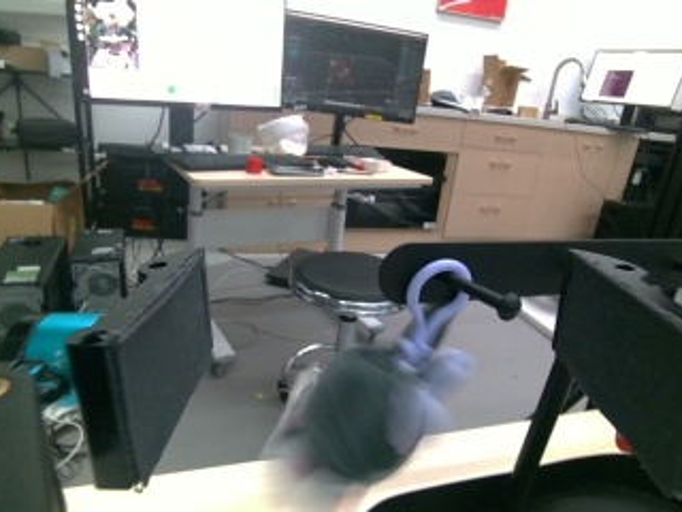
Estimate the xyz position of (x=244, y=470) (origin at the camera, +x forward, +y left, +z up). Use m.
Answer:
(0.332, 0.070, -0.154)

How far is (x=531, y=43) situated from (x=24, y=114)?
3.144 meters

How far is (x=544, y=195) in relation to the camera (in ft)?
9.455

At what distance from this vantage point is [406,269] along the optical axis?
0.564 ft

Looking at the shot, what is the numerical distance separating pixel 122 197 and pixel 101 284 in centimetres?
120.1

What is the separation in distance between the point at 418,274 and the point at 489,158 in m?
2.720

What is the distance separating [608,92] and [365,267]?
9.325 feet

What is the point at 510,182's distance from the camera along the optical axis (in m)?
2.784

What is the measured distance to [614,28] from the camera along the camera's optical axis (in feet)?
10.585

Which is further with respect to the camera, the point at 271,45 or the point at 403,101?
the point at 403,101

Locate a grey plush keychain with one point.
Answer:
[367, 410]

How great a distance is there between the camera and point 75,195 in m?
2.234

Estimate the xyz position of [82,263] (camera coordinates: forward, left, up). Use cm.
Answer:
(136.2, 76.7, -2.2)

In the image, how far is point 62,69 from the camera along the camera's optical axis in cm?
226.0

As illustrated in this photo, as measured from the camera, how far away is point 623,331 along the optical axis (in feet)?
0.197

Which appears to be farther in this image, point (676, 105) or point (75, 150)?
point (676, 105)

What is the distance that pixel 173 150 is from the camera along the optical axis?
1407mm

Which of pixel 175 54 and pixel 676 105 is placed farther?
pixel 676 105
